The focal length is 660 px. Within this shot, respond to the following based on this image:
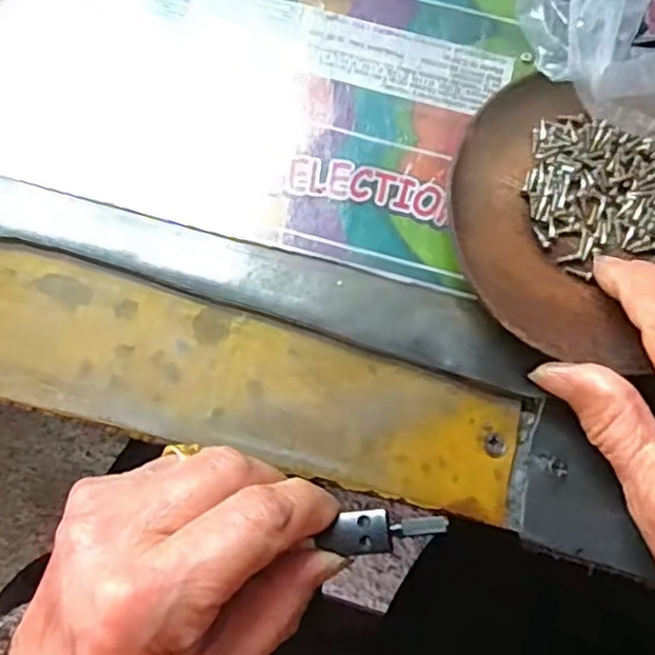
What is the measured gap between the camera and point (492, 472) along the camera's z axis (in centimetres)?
24.1

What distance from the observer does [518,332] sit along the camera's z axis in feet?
0.76

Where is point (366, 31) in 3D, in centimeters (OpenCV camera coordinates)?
(1.6, -12.1, 27.0)

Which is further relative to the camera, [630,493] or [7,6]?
[7,6]

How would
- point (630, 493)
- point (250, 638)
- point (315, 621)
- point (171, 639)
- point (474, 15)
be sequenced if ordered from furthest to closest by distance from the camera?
point (315, 621), point (474, 15), point (630, 493), point (250, 638), point (171, 639)

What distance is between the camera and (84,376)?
0.23m

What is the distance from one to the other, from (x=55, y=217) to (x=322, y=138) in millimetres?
107

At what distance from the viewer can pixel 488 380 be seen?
24.3cm

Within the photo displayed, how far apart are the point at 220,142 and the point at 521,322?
13.0cm

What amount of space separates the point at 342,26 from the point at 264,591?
21.5 centimetres

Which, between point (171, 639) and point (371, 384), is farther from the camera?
point (371, 384)

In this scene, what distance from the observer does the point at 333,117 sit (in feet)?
0.86

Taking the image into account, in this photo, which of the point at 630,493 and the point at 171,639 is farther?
the point at 630,493

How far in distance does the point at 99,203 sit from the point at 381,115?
0.379ft

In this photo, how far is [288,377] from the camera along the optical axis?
0.787ft

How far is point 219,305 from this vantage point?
24.2 cm

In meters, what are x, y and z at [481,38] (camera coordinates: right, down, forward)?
(0.062, -0.118, 0.273)

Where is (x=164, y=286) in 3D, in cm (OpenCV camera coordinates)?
(-6.1, -1.5, 24.2)

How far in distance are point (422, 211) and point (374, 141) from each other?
0.03 meters

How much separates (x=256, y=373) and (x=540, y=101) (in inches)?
5.79

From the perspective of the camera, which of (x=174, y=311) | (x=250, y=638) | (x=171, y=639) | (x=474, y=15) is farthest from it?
(x=474, y=15)

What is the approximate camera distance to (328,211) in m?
0.25

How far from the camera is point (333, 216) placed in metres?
0.25
